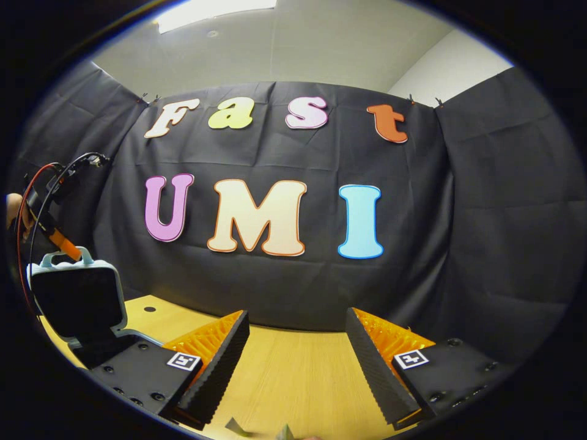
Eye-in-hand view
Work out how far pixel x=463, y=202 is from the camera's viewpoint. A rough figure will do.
Depth: 62 centimetres.
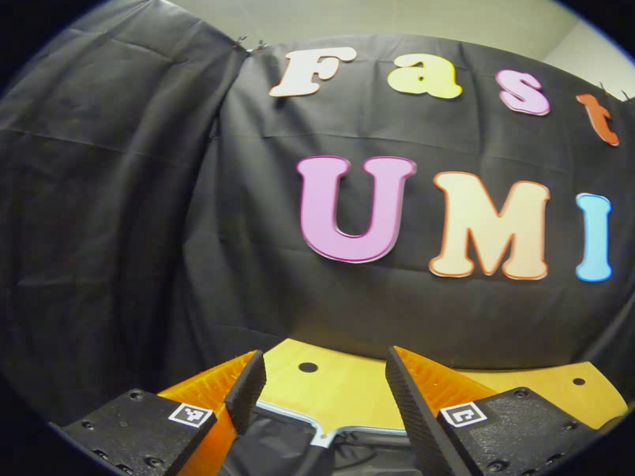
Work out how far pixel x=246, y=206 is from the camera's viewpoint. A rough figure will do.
Depth: 76 centimetres.
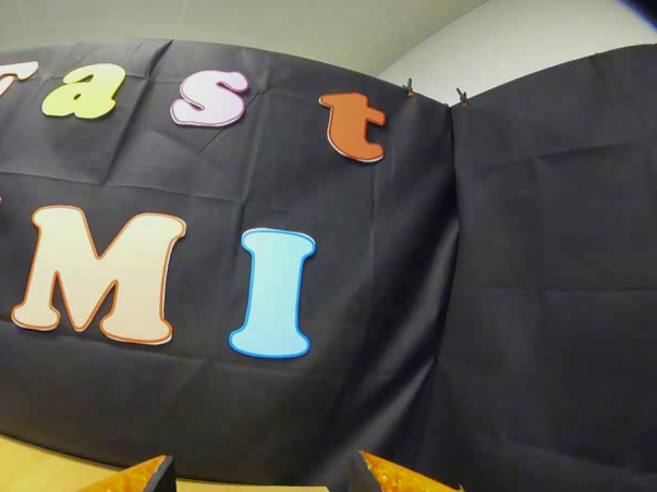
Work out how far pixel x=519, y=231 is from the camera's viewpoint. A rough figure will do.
Depth: 77 centimetres.
